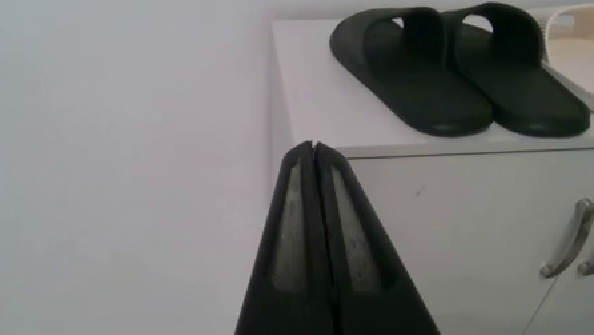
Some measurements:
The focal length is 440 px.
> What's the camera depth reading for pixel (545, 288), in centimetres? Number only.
48.2
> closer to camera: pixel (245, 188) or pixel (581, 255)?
pixel (581, 255)
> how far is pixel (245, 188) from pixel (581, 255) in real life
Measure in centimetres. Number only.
47.3
